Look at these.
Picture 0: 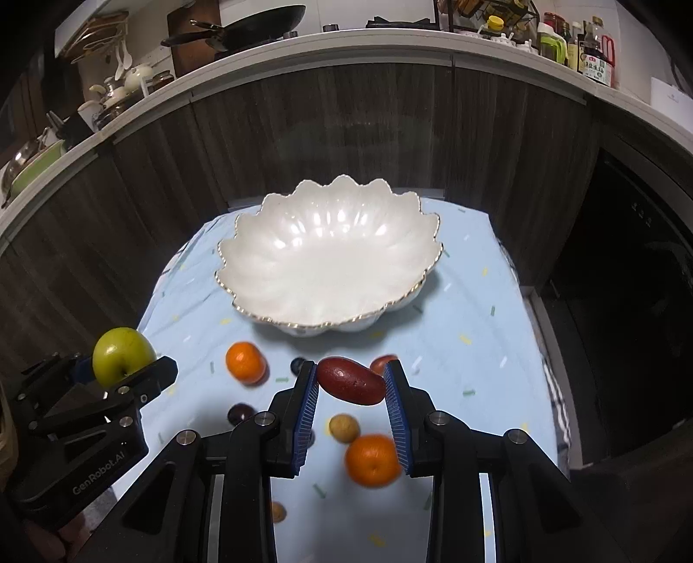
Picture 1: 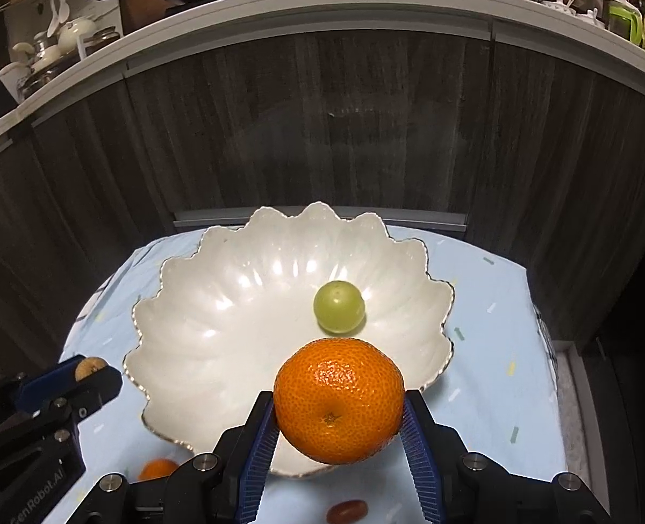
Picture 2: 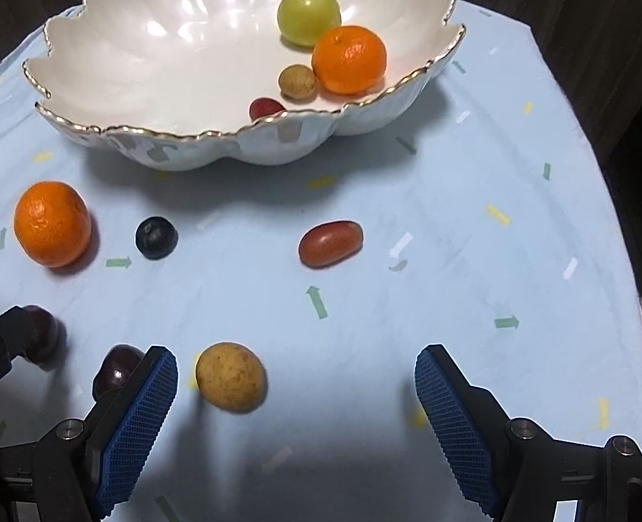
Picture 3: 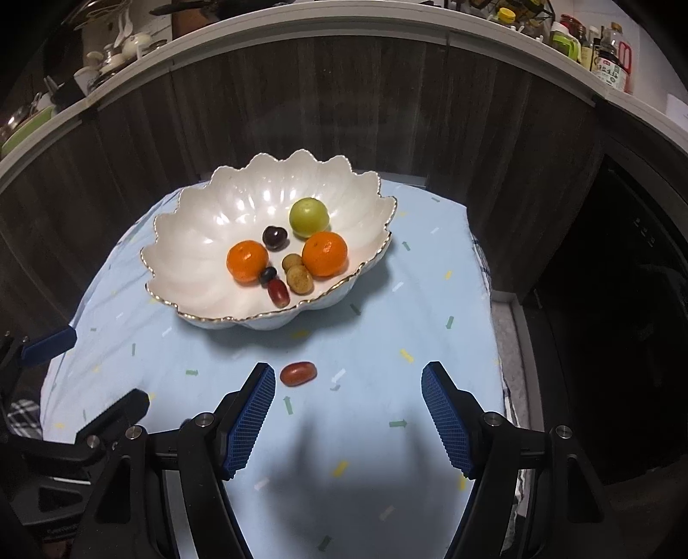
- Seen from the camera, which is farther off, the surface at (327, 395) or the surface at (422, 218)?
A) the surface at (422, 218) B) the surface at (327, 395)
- A
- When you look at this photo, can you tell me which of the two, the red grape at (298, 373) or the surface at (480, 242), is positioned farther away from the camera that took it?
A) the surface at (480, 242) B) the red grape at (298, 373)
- A
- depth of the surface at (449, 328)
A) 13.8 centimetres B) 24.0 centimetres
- B
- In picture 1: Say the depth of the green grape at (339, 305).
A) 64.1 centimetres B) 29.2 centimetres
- B
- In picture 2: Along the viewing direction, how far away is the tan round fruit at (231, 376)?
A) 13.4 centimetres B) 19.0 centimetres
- A
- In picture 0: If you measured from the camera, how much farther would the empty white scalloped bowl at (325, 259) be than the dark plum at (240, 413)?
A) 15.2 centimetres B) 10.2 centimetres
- A
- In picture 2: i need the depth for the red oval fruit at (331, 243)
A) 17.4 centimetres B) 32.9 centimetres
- A
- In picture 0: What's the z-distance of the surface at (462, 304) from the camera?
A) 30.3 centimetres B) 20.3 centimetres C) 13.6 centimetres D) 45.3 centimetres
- A
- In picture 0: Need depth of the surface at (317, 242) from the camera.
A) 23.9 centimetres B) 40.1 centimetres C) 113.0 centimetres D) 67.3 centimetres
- B
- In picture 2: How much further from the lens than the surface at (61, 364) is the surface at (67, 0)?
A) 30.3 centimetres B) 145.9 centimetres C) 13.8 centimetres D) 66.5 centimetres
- A
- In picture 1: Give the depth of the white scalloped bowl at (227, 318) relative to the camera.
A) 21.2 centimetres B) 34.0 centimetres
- B
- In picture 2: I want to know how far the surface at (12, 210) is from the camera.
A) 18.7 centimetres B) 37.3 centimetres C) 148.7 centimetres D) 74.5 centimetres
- A
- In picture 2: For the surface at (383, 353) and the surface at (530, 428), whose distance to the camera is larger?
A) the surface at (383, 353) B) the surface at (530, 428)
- A
